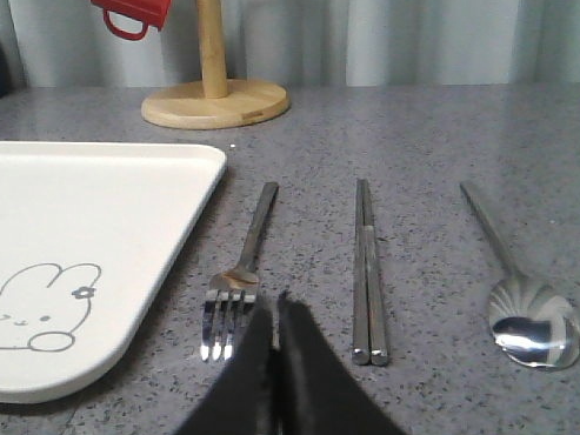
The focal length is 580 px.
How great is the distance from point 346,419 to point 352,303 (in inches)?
8.22

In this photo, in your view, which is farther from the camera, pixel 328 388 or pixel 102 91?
pixel 102 91

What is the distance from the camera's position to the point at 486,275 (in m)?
0.302

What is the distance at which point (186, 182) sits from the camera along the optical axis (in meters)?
0.412

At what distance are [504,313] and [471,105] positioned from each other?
345 millimetres

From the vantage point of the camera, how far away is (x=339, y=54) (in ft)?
2.119

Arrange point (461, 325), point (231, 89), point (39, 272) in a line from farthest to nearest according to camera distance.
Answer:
point (231, 89) > point (39, 272) > point (461, 325)

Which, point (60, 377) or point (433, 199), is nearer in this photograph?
point (60, 377)

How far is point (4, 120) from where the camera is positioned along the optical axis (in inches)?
22.20

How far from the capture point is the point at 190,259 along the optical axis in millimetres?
322

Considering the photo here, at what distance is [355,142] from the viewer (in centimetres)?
48.2

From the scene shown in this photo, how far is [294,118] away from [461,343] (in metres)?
0.336

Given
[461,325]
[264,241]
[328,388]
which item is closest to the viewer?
[328,388]

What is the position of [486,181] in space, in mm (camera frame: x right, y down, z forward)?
(135, -25, 405)

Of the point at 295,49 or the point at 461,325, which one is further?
the point at 295,49

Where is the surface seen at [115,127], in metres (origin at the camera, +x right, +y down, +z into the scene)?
(-0.164, -0.085, 0.538)

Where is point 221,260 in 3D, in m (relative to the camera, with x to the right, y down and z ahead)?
(-0.038, 0.024, 0.321)

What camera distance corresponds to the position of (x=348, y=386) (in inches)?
3.31

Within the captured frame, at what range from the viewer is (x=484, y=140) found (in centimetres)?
47.9

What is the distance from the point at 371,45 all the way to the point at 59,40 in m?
0.364

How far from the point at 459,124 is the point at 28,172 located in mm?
361

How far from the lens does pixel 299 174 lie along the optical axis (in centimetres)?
42.6

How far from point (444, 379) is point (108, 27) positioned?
45.1cm
